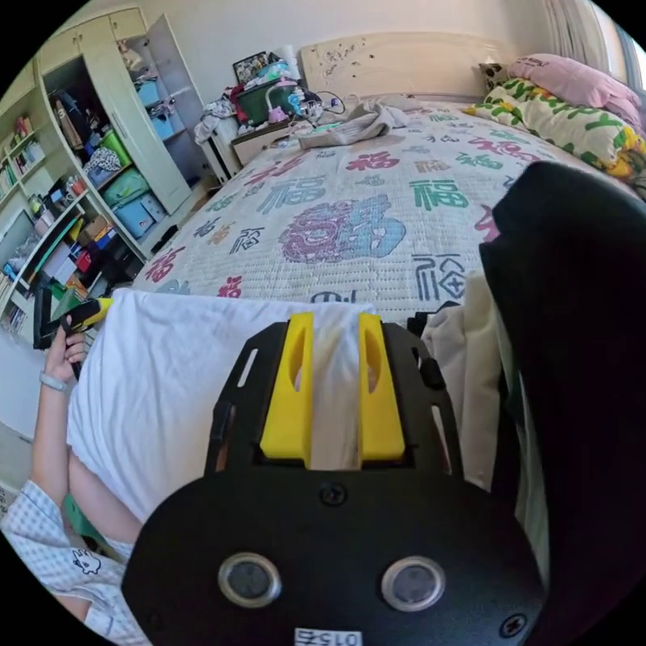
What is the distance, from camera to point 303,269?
1.086ft

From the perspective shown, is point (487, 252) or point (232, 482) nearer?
point (232, 482)

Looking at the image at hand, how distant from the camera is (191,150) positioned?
202.8 cm

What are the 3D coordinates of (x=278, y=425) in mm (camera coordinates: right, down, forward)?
(-14, 32, 66)

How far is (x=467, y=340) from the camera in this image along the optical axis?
5.45 inches

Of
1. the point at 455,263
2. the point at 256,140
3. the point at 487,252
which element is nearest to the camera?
the point at 487,252

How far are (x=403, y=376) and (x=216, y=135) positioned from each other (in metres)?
2.338

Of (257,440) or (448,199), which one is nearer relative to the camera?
(257,440)

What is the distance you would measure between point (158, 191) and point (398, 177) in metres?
2.521

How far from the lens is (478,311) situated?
5.18 inches

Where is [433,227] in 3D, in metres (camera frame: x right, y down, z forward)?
(0.168, -0.147, 0.304)

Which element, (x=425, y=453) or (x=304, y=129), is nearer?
(x=425, y=453)

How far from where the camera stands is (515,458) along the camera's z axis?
0.075 metres

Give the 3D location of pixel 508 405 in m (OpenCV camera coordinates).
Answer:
(0.097, 0.044, 0.090)

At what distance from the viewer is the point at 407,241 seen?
30.0 cm

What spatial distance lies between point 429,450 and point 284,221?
44.9 cm

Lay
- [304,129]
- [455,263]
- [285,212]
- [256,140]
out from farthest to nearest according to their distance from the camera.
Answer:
1. [256,140]
2. [304,129]
3. [285,212]
4. [455,263]

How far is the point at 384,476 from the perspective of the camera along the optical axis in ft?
0.155

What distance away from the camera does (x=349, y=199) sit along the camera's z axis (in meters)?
0.408

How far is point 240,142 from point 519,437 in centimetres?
221.5

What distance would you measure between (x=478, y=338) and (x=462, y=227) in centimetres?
25.3

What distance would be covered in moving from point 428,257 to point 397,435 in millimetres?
274

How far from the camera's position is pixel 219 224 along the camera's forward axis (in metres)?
0.526
